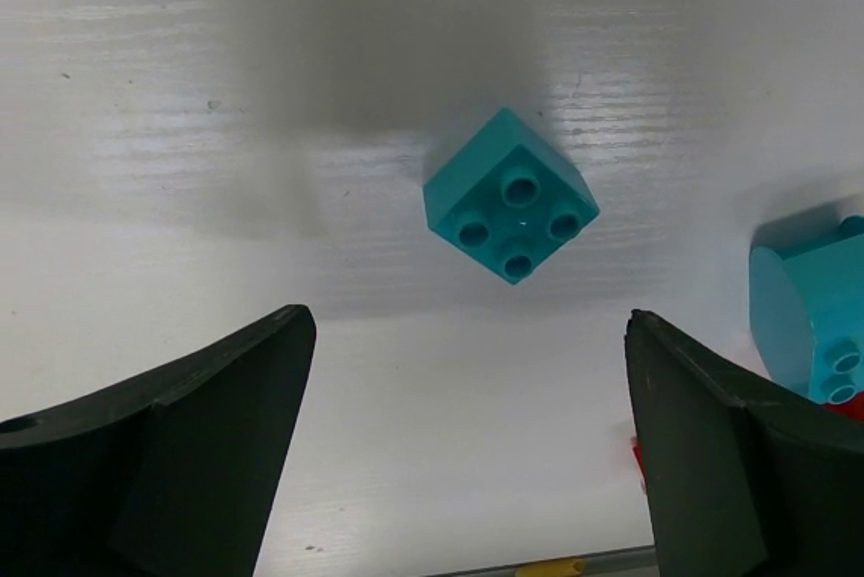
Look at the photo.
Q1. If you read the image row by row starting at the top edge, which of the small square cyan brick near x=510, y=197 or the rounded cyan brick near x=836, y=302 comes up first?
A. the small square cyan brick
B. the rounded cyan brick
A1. A

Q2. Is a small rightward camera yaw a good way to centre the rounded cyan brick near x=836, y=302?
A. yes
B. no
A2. A

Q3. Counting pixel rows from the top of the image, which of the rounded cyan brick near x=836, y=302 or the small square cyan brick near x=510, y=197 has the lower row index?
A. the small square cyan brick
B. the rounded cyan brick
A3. A

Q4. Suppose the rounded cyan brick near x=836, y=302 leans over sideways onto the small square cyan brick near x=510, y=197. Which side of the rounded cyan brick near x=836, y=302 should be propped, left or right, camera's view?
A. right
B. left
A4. B

